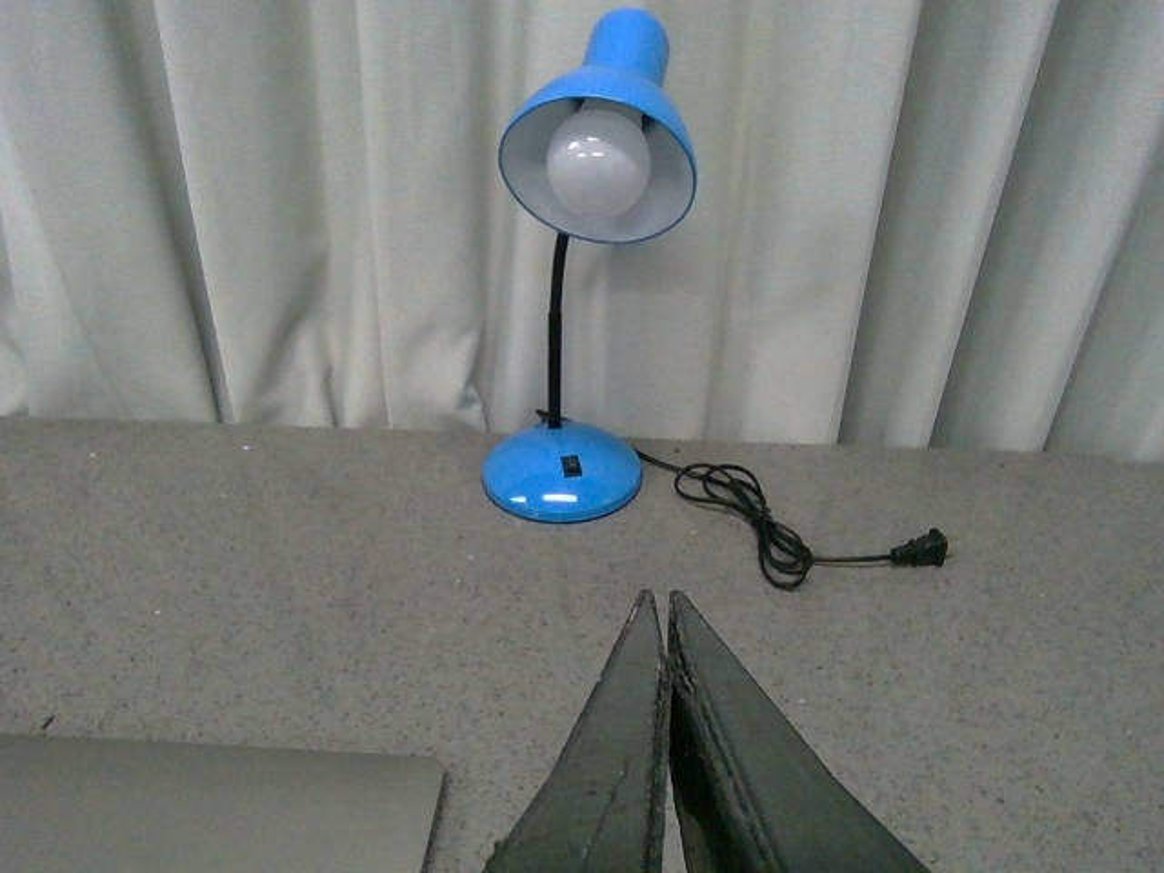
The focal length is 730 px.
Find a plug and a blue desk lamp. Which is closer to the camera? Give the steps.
Plug: at (928, 550), depth ≈ 53.0 cm
Blue desk lamp: at (595, 155), depth ≈ 40.9 cm
Compare the depths: 40.9 < 53.0
Closer: blue desk lamp
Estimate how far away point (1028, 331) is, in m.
0.643
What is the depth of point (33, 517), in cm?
59.0
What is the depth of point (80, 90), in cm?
55.7
